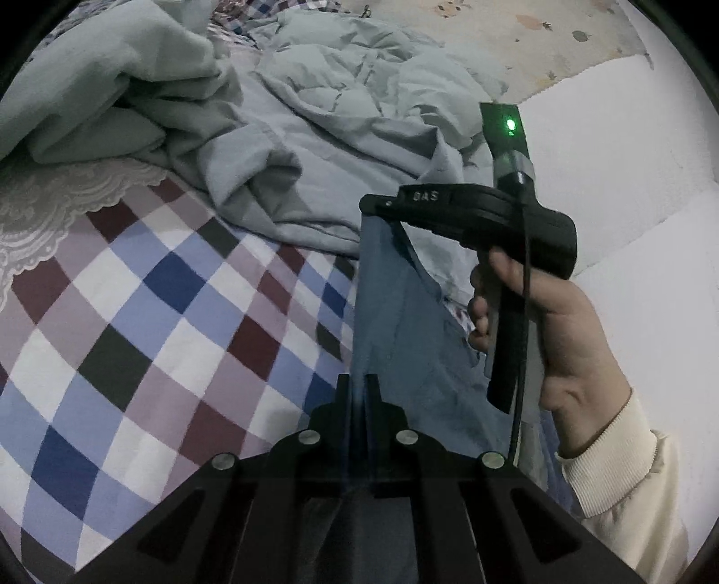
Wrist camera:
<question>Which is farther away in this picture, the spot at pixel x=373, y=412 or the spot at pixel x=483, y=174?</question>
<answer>the spot at pixel x=483, y=174</answer>
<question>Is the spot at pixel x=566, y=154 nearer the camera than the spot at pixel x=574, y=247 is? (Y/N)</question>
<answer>N</answer>
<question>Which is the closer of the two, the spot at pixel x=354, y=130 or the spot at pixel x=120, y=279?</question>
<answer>the spot at pixel x=120, y=279</answer>
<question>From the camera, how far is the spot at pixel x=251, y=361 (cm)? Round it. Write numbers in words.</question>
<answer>twelve centimetres</answer>
